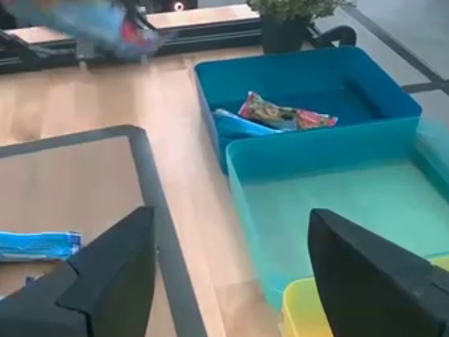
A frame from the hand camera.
lateral and vertical end effector move to the green-and-red granola bar at column 81, row 11 = 9.1 centimeters left and 4.6 centimeters up
the green-and-red granola bar at column 81, row 11 forward separation from the gripper tips along the gripper's axis = 24.0 centimeters
